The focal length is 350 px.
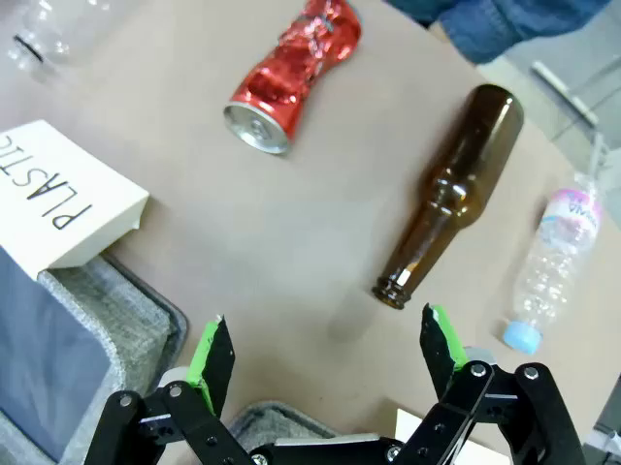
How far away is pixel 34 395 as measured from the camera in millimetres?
200

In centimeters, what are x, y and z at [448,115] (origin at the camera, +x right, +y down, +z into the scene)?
(10.5, -9.1, 22.9)

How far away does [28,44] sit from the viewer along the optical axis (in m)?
0.264

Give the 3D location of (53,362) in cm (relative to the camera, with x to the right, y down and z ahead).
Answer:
(-18.5, 9.0, 20.7)

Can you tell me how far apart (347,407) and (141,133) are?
23.3 cm

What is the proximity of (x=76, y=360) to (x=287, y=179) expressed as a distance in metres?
0.198

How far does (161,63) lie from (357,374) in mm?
265

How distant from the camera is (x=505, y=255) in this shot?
21.6 centimetres

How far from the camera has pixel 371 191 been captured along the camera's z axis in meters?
0.222

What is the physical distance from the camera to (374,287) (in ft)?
0.691

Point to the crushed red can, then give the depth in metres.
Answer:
(290,77), 0.213 metres

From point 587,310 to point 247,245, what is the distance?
0.831 ft

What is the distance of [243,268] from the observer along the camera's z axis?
0.704ft

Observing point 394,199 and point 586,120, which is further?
point 586,120

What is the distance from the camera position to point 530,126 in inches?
8.98

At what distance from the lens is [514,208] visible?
0.711ft

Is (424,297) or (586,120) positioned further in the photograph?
(586,120)

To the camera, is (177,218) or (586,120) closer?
(177,218)
